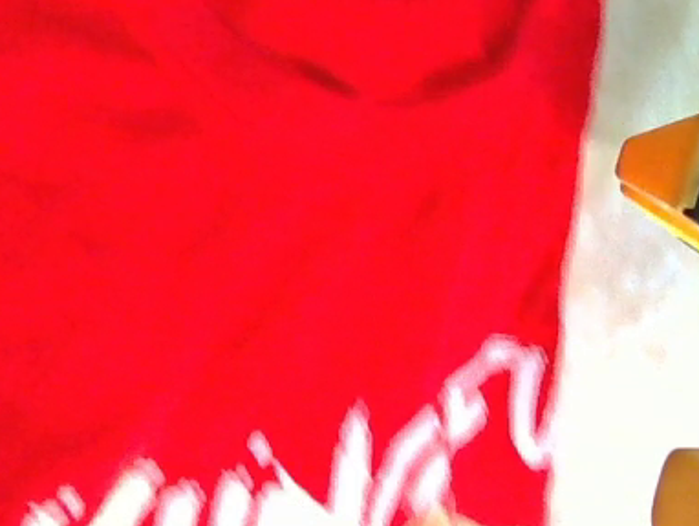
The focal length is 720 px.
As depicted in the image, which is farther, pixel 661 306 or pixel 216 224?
pixel 661 306

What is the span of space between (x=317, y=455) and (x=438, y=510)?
0.075m

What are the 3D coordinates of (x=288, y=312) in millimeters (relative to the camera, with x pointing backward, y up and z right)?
(-211, -14, -18)

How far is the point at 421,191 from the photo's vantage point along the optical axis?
0.233m

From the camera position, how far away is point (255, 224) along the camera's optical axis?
0.198 meters

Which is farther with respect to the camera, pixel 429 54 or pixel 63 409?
pixel 429 54

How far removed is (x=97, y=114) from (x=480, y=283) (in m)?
0.149

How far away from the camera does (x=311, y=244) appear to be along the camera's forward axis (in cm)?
20.9

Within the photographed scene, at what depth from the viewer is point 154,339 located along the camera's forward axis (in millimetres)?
186

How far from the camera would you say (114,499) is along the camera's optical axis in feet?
0.598

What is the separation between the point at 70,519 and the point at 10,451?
2.3cm

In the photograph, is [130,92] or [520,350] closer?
[130,92]

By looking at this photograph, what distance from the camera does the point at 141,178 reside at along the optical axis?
0.581ft

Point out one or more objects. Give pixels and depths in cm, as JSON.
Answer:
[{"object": "shirt", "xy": [193, 195], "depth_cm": 18.7}]

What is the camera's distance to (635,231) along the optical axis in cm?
38.3

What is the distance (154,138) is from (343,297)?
7.7 centimetres

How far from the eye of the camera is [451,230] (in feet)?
0.796

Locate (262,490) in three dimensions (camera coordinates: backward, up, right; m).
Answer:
(-0.213, -0.066, -0.026)
